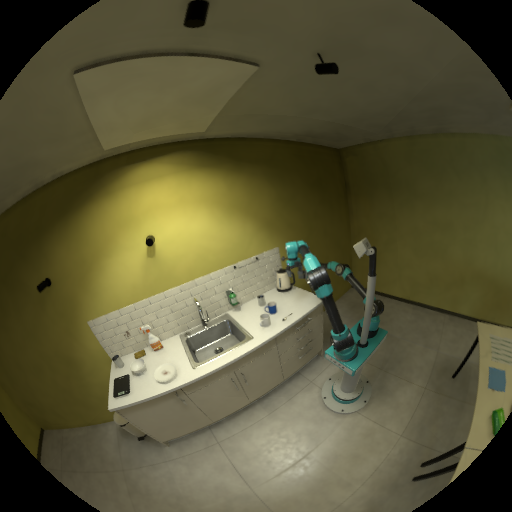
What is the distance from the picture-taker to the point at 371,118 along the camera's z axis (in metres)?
1.141

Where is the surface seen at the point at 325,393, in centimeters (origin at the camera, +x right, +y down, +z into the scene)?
(70.8, 140.1, 136.8)

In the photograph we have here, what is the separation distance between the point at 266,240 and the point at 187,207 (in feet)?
2.892

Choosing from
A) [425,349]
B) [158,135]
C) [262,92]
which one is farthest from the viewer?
[425,349]

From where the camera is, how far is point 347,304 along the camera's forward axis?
9.043 ft

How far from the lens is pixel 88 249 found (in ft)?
3.237

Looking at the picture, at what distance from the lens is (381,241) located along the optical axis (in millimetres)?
2426

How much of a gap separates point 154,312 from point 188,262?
0.551 m

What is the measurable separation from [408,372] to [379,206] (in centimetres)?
234.0

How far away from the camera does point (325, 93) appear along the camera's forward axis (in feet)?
2.641

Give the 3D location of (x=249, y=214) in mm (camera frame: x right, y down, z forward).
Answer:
(-64, -409, 1746)

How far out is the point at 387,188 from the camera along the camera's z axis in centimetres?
204.8

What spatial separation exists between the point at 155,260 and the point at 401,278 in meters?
3.343

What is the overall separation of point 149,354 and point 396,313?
3.262 metres

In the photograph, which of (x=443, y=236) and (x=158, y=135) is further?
(x=443, y=236)

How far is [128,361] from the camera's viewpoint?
1.133 meters

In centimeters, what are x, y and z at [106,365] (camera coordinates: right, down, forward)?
(-145.5, 106.6, 109.0)

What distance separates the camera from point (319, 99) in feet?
2.941

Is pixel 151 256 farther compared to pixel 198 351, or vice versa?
pixel 198 351

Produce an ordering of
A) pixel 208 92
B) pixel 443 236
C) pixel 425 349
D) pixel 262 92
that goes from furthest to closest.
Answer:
pixel 443 236, pixel 425 349, pixel 262 92, pixel 208 92

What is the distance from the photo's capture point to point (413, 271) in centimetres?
204.1

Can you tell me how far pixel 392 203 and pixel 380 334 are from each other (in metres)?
2.011

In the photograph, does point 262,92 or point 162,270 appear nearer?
point 262,92
